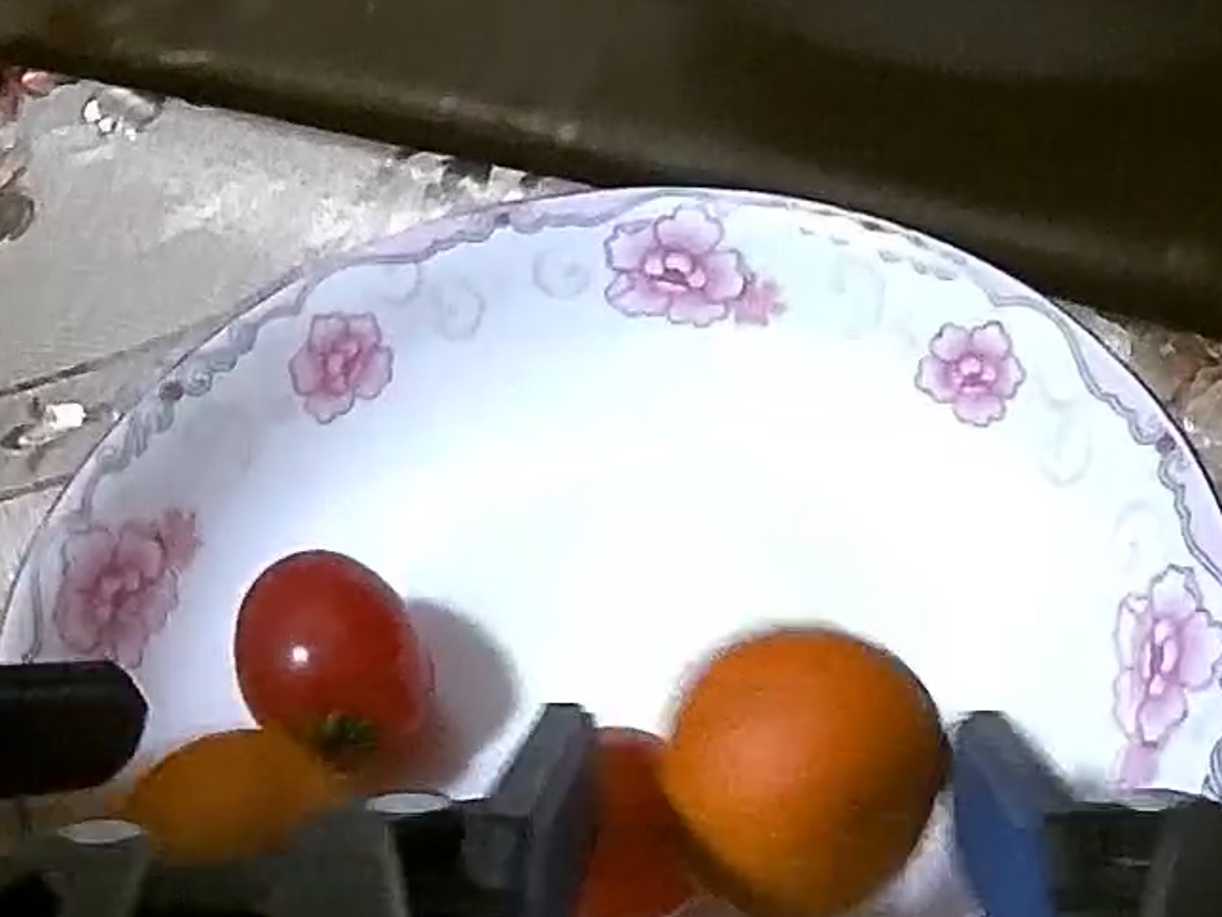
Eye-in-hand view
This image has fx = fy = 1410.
Would you mind estimating how wide the orange at (808, 755) is (mm)? -> 26
So how far away from us is the orange at (808, 755) in this picture (mm)? -> 125
